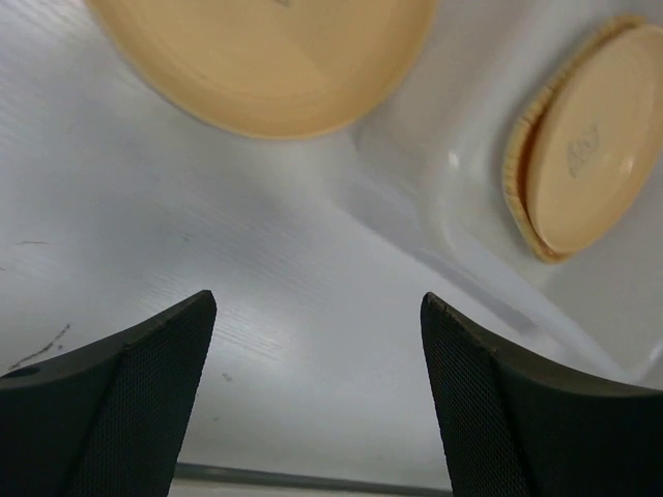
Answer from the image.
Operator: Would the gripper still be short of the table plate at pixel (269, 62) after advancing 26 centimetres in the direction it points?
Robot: No
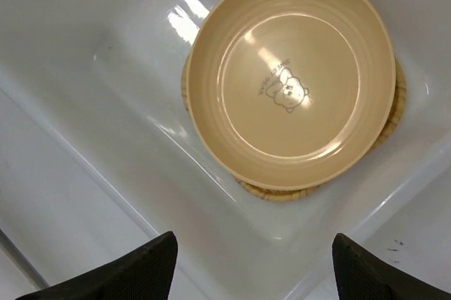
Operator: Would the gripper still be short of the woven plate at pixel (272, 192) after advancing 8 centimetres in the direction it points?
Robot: Yes
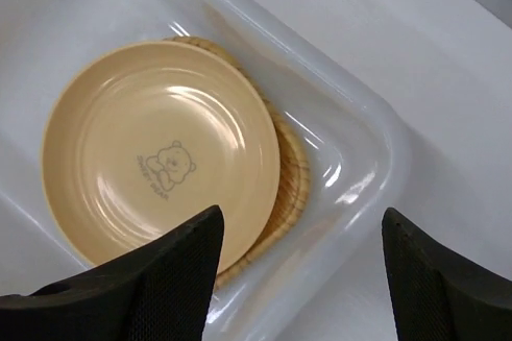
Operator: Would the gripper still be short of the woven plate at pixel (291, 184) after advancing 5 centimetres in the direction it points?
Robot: Yes
